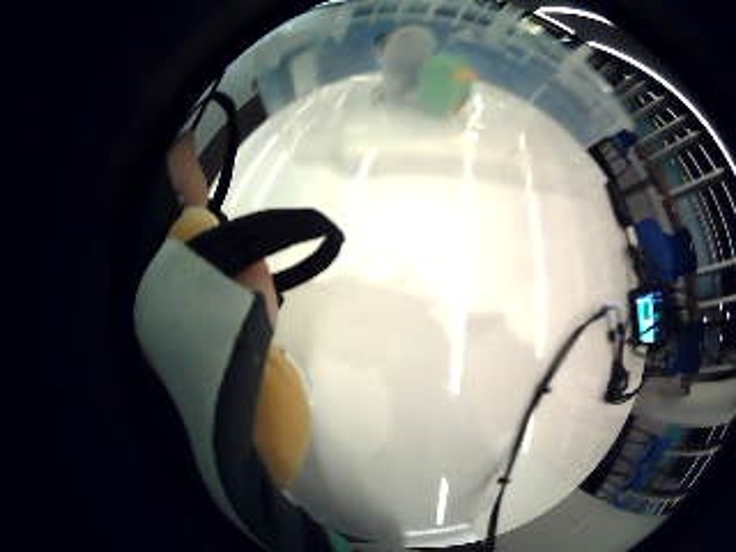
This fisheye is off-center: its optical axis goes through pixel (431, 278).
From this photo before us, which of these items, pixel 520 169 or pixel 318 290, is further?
pixel 520 169

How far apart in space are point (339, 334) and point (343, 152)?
247mm

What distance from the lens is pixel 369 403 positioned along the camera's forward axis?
166 millimetres

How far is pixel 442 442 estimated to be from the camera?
0.546 ft

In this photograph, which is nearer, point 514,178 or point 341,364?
point 341,364

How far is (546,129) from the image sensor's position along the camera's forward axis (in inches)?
12.14

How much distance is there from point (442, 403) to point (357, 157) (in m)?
0.331

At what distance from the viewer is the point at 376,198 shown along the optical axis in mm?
209

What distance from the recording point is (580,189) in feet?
0.916

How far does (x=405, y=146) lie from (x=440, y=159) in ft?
0.186

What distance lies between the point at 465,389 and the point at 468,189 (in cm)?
24.6

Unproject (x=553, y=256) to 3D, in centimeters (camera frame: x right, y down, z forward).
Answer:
(17.3, -3.1, 23.2)

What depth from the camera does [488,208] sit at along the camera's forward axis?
0.229m

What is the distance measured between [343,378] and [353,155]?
28.7 cm

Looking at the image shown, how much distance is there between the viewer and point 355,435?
154 millimetres

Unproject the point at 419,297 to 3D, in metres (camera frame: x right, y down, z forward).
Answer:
(-0.012, 0.020, 0.196)

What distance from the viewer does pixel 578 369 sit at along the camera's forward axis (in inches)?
8.16

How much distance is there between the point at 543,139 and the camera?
295 mm

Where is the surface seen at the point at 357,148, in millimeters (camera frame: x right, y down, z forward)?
(-109, -191, 220)

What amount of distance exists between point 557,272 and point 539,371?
138mm
